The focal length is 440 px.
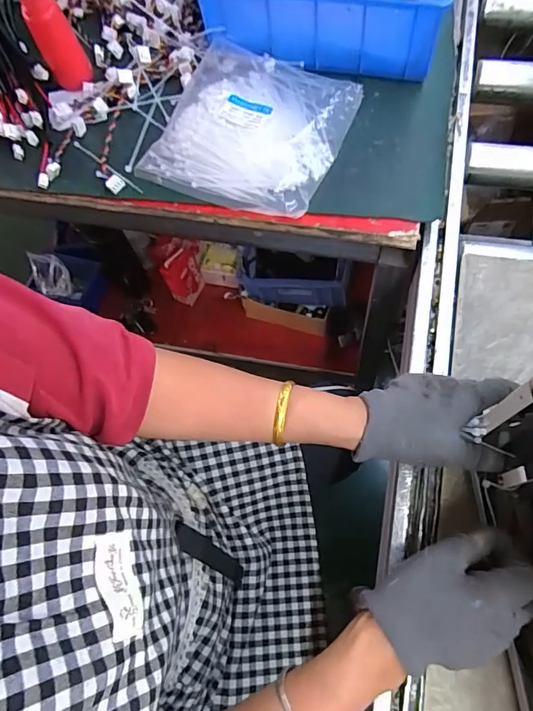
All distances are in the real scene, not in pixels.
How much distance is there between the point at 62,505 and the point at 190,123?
1.497 ft

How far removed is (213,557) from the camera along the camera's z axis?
0.47 meters

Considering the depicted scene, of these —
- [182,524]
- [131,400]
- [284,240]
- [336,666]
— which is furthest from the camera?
[284,240]

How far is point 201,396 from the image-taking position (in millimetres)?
373

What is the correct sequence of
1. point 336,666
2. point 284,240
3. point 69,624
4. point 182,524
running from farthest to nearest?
point 284,240 > point 182,524 > point 336,666 > point 69,624

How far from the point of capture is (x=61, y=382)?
32.2cm

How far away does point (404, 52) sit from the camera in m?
0.55

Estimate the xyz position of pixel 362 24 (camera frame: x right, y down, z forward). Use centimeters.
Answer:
(11.0, -35.6, 52.7)

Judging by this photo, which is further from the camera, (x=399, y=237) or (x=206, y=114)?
(x=206, y=114)

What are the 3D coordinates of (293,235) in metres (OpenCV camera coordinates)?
(0.035, -0.132, 0.529)

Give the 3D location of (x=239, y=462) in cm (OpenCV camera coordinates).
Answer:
(-3.3, 14.6, 56.9)

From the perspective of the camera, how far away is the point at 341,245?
525 millimetres

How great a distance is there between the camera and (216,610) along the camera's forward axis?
1.478 feet

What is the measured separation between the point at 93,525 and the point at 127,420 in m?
0.11

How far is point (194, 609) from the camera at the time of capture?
1.417 feet

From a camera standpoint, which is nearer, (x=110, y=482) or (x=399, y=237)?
(x=110, y=482)

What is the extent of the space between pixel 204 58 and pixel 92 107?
150 millimetres

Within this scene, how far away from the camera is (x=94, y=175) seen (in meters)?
0.56

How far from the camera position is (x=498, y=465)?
14.06 inches

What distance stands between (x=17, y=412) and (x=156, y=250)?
2.505 feet

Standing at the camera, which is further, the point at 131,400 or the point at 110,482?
the point at 131,400

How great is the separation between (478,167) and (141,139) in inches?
16.74

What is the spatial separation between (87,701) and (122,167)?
1.745 feet
